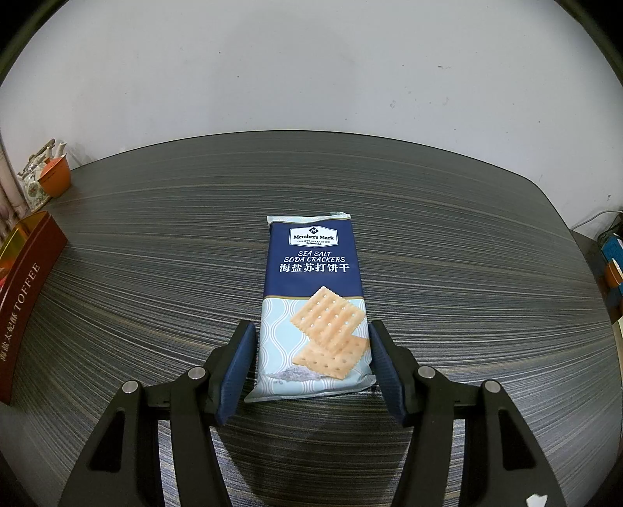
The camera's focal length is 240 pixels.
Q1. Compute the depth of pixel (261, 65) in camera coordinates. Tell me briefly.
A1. Around 238 mm.

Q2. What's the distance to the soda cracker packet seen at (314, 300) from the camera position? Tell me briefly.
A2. Maybe 118 mm.

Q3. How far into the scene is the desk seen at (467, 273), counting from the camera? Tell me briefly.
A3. Roughly 153 mm from the viewpoint.

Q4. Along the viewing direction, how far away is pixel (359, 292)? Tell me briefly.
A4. Estimated at 120 mm.

